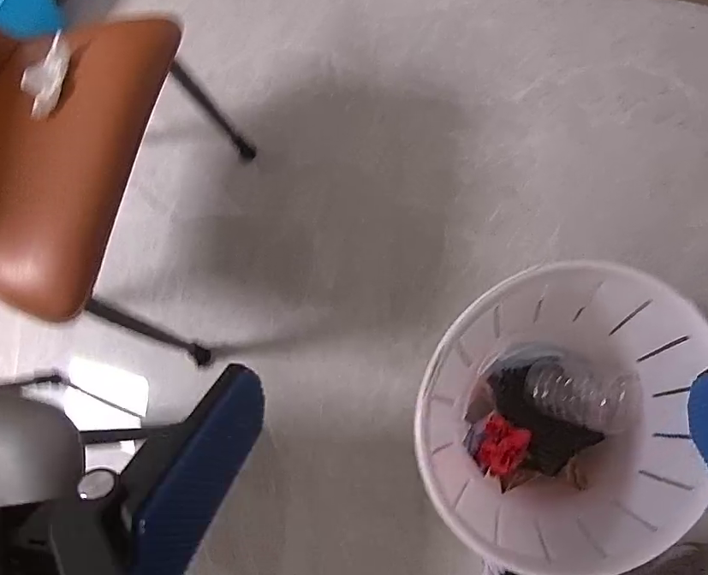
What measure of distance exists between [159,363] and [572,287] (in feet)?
2.781

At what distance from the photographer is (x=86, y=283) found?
58.8 centimetres

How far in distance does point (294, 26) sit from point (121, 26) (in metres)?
0.581

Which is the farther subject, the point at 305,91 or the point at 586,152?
the point at 305,91

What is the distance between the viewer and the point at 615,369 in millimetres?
493

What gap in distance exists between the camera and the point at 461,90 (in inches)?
40.28

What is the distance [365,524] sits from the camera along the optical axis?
0.866 metres

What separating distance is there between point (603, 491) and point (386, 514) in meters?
0.485

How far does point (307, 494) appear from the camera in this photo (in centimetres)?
89.8

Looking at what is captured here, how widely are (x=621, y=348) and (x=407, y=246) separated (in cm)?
53.9

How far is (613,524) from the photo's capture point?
1.279ft

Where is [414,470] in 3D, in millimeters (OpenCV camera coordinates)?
(93, 317, 871)

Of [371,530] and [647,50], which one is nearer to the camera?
[371,530]

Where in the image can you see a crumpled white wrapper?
(46, 77)

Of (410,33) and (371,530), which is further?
(410,33)

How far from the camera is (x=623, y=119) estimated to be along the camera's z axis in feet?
3.081

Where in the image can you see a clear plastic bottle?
[584,395]

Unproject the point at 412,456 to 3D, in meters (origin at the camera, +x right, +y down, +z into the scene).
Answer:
(0.090, 0.293, 0.876)

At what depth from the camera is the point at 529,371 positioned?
539 millimetres
